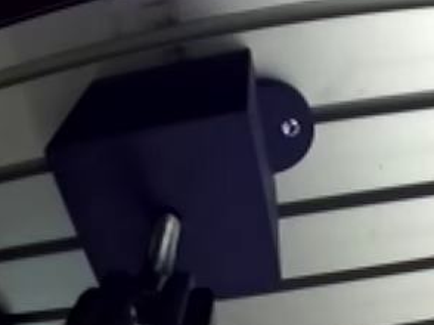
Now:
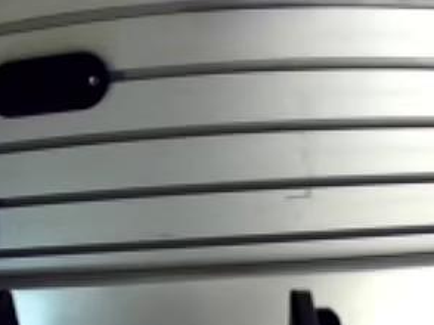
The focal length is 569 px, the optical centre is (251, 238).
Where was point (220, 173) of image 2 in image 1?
out of view
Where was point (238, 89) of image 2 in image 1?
hidden
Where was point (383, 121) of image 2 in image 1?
out of view
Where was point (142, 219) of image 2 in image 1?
out of view
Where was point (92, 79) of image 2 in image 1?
out of view
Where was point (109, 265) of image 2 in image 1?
out of view
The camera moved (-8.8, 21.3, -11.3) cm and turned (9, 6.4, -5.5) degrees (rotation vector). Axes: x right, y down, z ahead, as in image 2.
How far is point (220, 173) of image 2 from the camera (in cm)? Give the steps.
Match in image 1: out of view, so can't triangulate
Depth by eye ≈ 46.3 cm
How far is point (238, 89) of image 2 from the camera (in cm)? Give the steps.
Match in image 1: hidden, so can't triangulate
Depth by eye ≈ 43.2 cm
